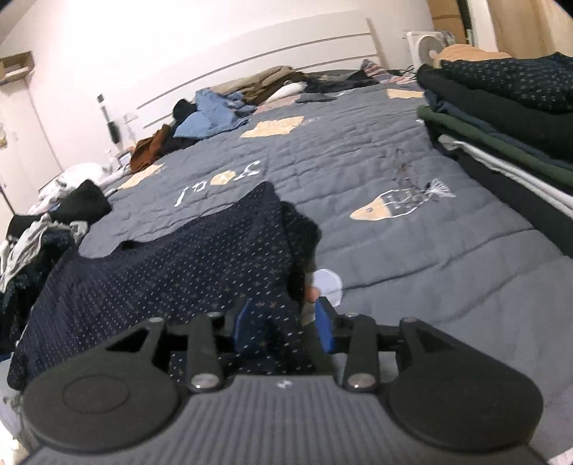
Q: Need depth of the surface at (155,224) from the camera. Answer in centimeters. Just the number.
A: 47.6
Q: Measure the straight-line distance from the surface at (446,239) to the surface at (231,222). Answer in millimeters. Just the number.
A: 241
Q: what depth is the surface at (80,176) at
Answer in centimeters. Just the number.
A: 101.2
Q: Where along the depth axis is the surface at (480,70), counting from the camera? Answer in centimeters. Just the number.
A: 22.0
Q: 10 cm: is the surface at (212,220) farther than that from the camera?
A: Yes
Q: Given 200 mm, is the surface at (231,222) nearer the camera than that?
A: No
